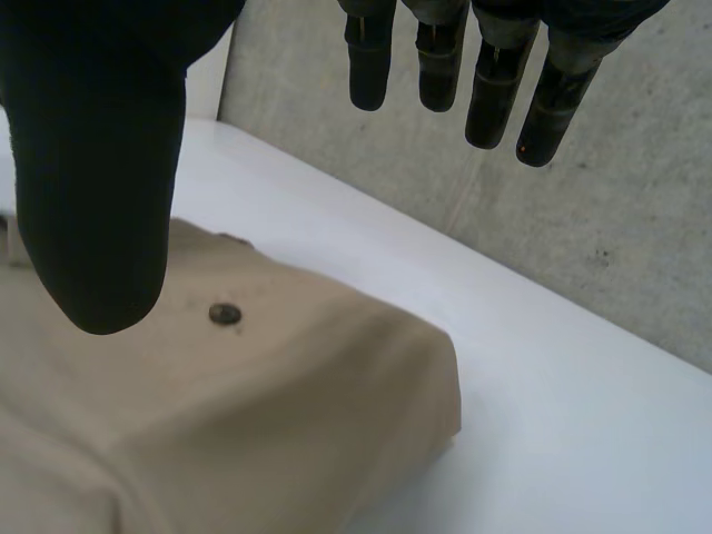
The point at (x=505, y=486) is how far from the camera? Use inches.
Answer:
Estimated at 10 in.
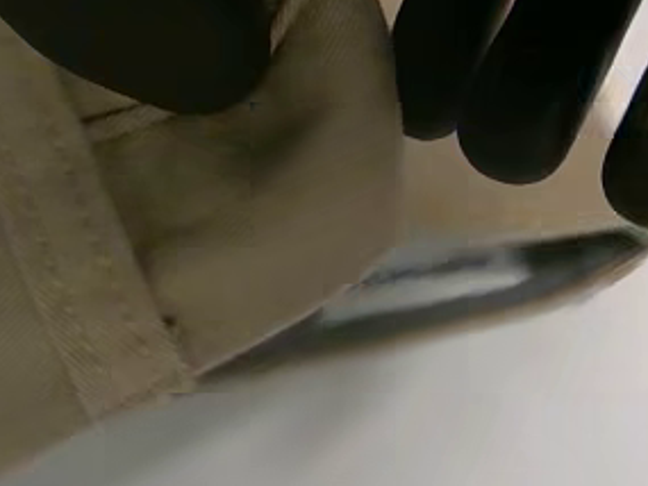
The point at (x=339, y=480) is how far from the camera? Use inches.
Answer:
Estimated at 9 in.
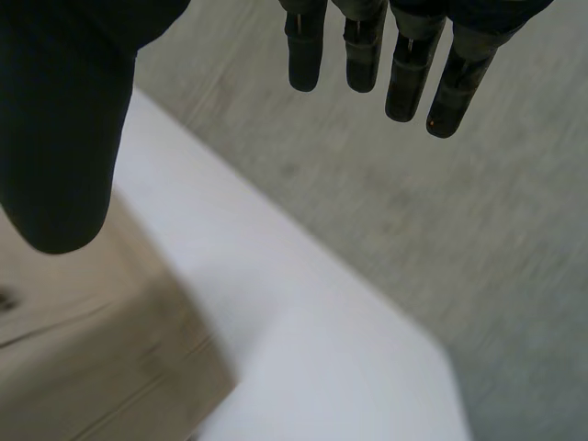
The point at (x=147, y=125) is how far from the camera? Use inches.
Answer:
Estimated at 25 in.
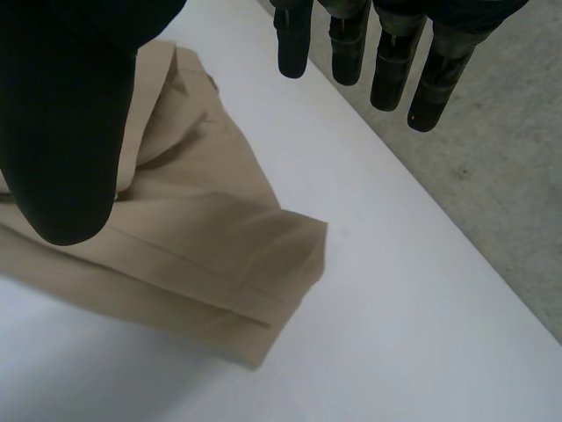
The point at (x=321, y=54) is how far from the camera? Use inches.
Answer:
Estimated at 31 in.
